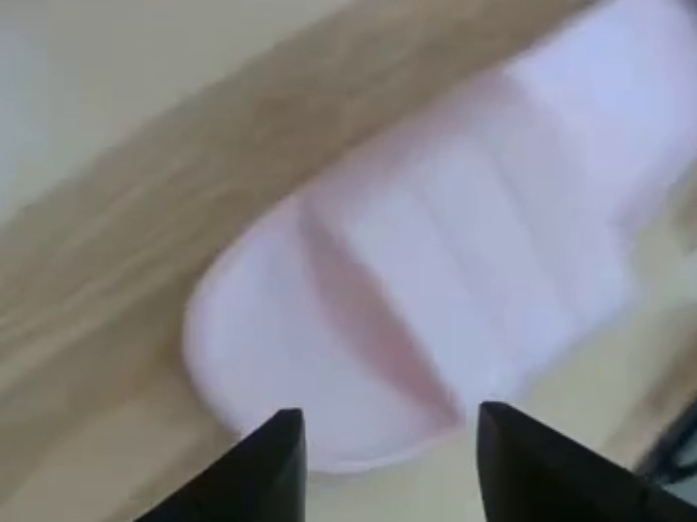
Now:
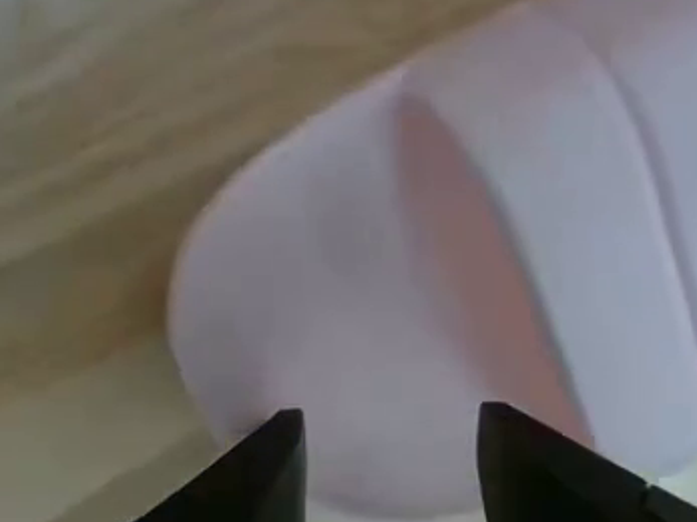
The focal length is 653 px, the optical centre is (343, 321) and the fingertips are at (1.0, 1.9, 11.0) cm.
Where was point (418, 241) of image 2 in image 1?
[328, 294]
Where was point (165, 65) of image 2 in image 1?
[165, 208]
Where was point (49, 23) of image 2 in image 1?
[100, 194]
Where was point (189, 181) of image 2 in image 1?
[183, 276]
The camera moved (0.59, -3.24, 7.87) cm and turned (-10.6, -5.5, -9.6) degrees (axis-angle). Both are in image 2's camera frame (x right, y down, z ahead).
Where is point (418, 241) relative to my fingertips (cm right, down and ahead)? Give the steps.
Same point in image 1: (328, 294)
Lens distortion: small
Without the rotation = (328, 294) rotated by (10.6, 5.5, 9.6) degrees = (406, 174)
Shift in y = 174 - 241 = -67 px
Pixels from centre = 174 - 321 = -147 px
Depth = (focal length * move down - pixels from centre * move ahead) / shift = (653 * (-3.24) - (-147) * 7.87) / (-67) = (-2115.72 - (-1156.89)) / (-67) = -958.83 / (-67) = 14.3 cm
Right of the camera = (x - centre x) * depth / focal length = (418 - 343) * 14.3 / 653 = 1.6 cm
Down from the camera = (y - centre y) * depth / focal length = (241 - 321) * 14.3 / 653 = -1.8 cm
Offset = (right, down, depth) - fingertips = (1.6, -1.8, 14.3) - (1.0, 1.9, 11.0) = (0.6, -3.7, 3.3) cm
Would the fingertips close on that exact spot? no
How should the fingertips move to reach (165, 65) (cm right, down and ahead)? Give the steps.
Same point in image 1: (165, 208)
Lens distortion: small
Without the rotation = (165, 208) rotated by (10.6, 5.5, 9.6) degrees = (255, 58)
Shift in x = 255 - 165 = 90 px
Pixels from centre = 255 - 343 = -88 px
Depth = (focal length * move right - pixels from centre * move ahead) / shift = (653 * 0.59 - (-88) * 7.87) / 90 = (385.27 - (-692.56)) / 90 = 1077.83 / 90 = 12.0 cm
Right of the camera = (x - centre x) * depth / focal length = (165 - 343) * 12.0 / 653 = -3.3 cm
Down from the camera = (y - centre y) * depth / focal length = (65 - 321) * 12.0 / 653 = -4.7 cm
Offset = (right, down, depth) - fingertips = (-3.3, -4.7, 12.0) - (1.0, 1.9, 11.0) = (-4.3, -6.6, 1.0) cm
Would the fingertips close on that exact spot? no
